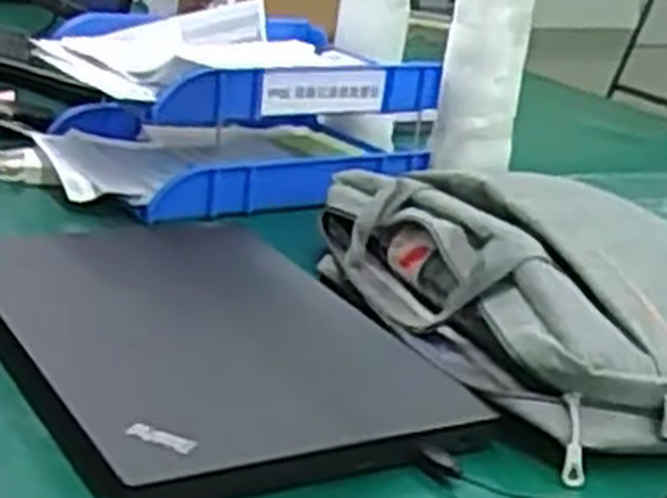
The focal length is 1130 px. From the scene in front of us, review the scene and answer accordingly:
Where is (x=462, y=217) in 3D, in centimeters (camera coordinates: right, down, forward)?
(9.8, -2.4, 86.1)

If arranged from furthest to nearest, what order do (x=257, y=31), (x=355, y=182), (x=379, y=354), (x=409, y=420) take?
(x=257, y=31) → (x=355, y=182) → (x=379, y=354) → (x=409, y=420)

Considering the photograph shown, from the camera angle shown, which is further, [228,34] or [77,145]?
[228,34]

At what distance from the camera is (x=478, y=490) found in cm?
67.1

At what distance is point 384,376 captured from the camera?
2.495 ft

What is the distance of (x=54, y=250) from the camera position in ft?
2.884

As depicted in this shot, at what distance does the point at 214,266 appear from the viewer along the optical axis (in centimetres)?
89.5

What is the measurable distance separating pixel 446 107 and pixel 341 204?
251mm

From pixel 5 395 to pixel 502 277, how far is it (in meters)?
0.344

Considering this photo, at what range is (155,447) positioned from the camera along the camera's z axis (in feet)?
2.026

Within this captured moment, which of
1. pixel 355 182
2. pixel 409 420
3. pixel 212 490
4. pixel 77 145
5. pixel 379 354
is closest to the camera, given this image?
pixel 212 490

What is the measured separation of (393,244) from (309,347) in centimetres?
14.7

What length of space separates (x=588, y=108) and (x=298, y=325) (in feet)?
3.450

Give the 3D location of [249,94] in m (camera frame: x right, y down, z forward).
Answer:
(-0.078, -0.143, 1.045)

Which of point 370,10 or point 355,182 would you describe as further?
point 370,10

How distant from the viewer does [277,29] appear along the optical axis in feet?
4.208

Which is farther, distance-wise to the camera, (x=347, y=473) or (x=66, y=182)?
(x=66, y=182)

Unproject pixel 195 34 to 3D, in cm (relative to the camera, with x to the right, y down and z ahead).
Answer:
(-15.3, -23.7, 123.8)

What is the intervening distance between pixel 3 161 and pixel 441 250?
0.460 meters

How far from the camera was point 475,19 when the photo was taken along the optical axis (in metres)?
1.153

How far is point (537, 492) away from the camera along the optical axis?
67.2 centimetres

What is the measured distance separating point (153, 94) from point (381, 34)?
419 millimetres

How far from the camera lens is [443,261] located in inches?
34.54
